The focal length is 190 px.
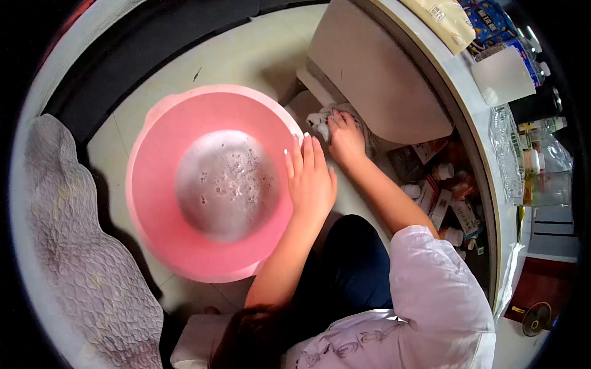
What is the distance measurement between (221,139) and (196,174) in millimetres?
117

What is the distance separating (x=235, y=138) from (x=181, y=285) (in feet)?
1.62

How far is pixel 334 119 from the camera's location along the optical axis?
0.40 meters

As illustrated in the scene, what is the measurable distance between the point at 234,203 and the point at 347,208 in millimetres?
327

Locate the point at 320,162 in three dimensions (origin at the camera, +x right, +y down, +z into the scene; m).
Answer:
(0.038, -0.050, 0.307)

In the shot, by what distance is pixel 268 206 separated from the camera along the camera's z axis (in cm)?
51.2

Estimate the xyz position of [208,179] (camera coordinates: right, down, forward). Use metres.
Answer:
(-0.238, -0.034, 0.471)

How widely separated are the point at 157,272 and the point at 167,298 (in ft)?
0.33

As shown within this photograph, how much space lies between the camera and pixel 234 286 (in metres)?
0.52

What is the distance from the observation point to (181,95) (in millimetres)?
287

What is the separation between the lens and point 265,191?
0.51 metres

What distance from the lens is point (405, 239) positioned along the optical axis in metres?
0.24

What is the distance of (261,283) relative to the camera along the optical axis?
28.2 cm

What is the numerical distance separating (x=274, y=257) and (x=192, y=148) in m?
0.38

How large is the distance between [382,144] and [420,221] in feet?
0.62

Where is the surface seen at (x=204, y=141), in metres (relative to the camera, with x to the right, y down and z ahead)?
(-0.256, -0.143, 0.466)

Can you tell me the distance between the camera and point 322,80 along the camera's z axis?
0.39m

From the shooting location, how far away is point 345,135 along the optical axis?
35.7 centimetres
